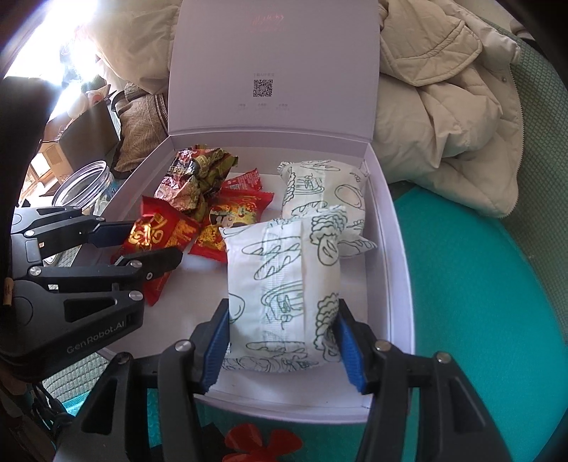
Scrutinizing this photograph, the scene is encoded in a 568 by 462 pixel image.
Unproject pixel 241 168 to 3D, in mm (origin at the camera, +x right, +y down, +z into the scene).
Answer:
(-45, -86, 232)

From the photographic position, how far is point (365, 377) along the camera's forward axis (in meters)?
0.063

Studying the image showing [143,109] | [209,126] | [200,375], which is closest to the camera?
[200,375]

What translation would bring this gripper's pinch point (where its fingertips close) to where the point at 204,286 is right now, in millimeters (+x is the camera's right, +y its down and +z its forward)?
(-60, -5, 29)

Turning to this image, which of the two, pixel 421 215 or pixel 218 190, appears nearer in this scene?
pixel 218 190

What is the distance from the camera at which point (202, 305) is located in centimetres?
15.0

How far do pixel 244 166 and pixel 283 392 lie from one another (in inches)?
8.58

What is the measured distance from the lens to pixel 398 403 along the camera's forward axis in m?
0.045

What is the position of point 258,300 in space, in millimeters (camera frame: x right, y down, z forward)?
(-11, 26, 101)

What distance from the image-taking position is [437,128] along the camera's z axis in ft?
0.516

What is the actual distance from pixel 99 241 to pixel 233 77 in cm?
19.1

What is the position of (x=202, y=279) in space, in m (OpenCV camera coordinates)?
(-0.062, 0.026, 0.162)

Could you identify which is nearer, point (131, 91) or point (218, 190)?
point (218, 190)

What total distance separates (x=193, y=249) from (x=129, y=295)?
0.081 m

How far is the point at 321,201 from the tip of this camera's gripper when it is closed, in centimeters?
7.4

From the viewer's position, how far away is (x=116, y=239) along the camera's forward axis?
0.429 feet

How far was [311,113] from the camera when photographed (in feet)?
0.589

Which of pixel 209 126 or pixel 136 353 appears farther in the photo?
pixel 209 126

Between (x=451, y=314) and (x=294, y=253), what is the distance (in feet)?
0.523

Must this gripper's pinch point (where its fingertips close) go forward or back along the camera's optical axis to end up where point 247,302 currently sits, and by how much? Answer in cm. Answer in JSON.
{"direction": "back", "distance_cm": 2.7}

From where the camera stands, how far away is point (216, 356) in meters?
0.078

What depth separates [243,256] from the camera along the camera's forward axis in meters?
0.109

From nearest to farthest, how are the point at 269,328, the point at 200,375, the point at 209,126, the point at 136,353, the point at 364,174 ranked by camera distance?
the point at 200,375 < the point at 269,328 < the point at 136,353 < the point at 364,174 < the point at 209,126

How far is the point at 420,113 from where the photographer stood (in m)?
0.164

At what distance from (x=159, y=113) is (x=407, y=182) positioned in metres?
0.349

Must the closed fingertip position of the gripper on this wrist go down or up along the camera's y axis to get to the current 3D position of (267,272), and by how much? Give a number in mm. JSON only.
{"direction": "up", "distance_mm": 24}

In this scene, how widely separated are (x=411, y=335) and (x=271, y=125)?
20.5 cm
